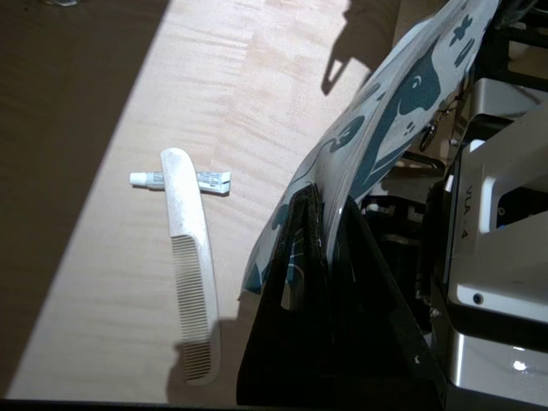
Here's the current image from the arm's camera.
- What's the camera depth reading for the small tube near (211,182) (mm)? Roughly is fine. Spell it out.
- Two hundred seventy-six millimetres
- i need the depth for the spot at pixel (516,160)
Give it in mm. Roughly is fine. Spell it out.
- Three hundred twenty-nine millimetres
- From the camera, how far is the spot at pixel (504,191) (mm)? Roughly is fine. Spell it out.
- Three hundred eighty-seven millimetres
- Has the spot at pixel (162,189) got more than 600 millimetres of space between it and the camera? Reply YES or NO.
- NO
